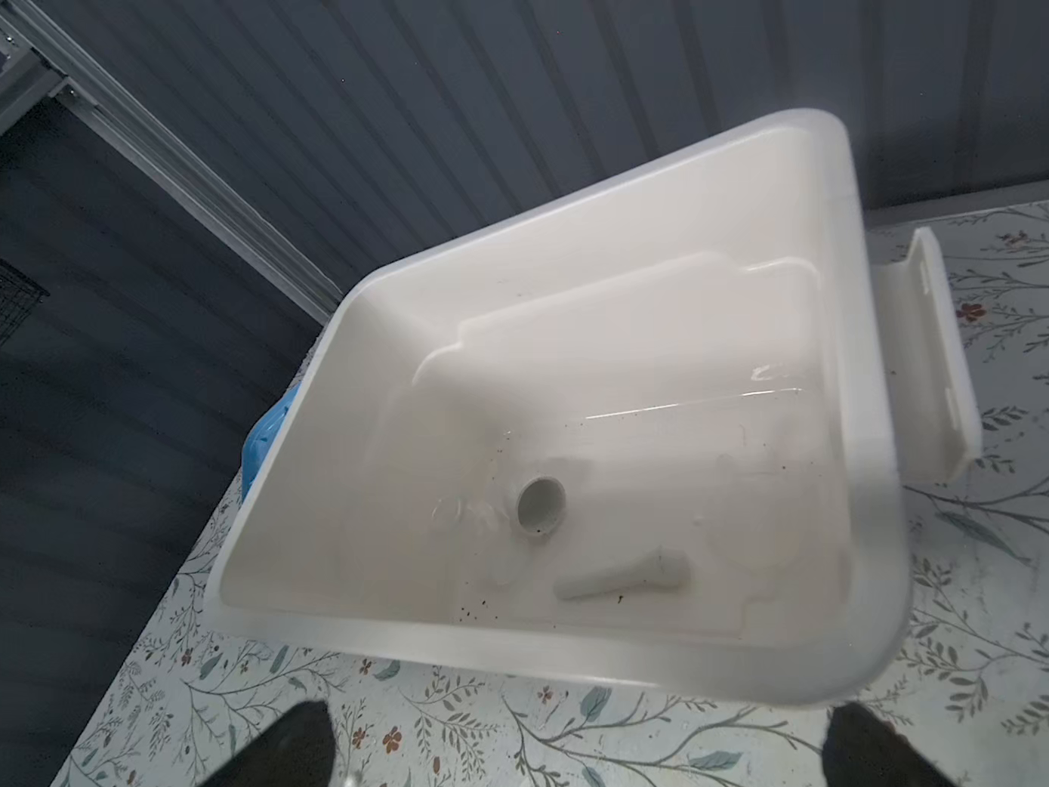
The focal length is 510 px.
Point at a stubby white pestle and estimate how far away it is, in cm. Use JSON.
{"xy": [663, 571], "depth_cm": 33.9}
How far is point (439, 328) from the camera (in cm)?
38.4
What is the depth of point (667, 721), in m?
0.296
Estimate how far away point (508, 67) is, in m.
0.427
